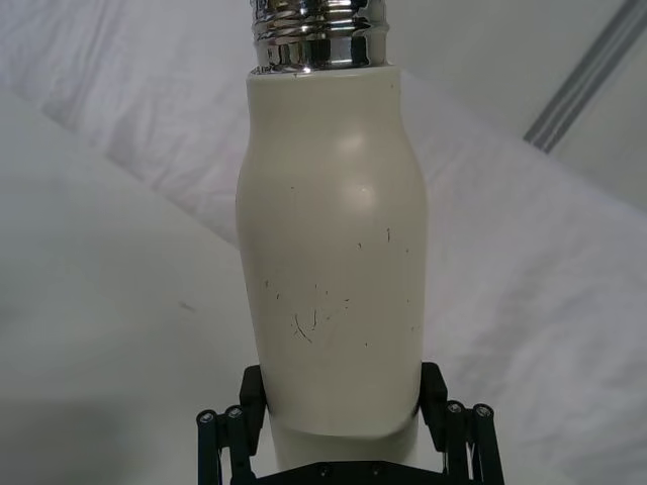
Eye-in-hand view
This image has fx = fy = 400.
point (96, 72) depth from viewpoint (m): 0.609
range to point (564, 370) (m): 0.520
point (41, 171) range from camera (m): 0.470
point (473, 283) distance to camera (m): 0.525
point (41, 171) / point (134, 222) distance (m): 0.124
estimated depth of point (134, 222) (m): 0.479
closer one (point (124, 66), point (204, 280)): point (204, 280)
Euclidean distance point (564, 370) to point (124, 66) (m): 0.760
